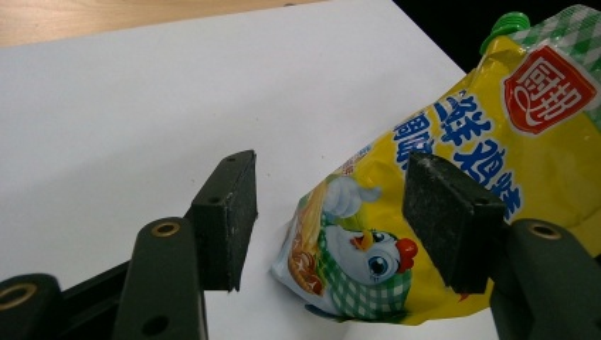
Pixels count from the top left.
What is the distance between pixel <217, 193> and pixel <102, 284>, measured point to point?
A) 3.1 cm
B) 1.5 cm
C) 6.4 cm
A)

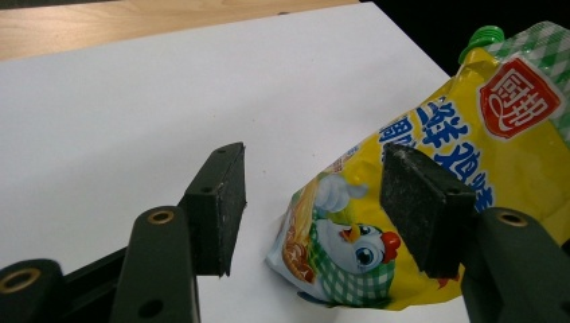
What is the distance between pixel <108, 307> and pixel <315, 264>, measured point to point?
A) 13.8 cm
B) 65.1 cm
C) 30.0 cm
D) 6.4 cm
A)

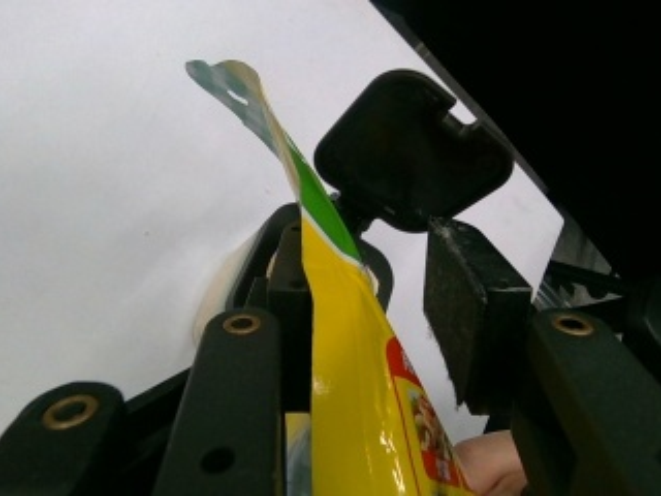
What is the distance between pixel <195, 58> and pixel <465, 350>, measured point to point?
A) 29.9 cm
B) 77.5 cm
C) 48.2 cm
A)

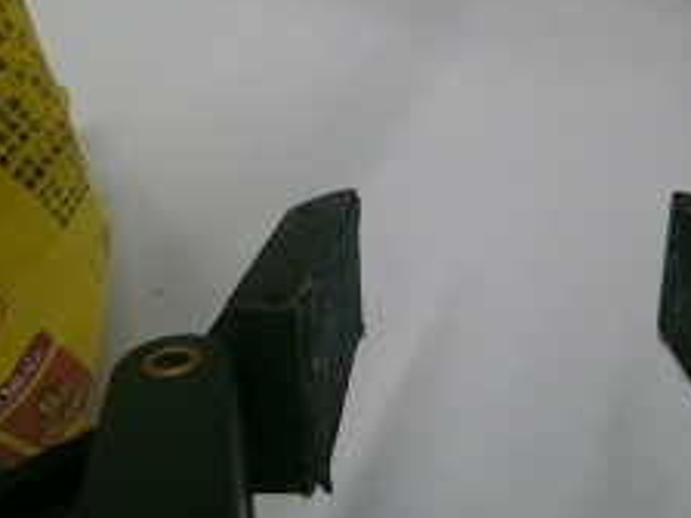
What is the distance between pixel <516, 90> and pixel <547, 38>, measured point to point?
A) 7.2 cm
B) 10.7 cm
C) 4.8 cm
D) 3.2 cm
D)

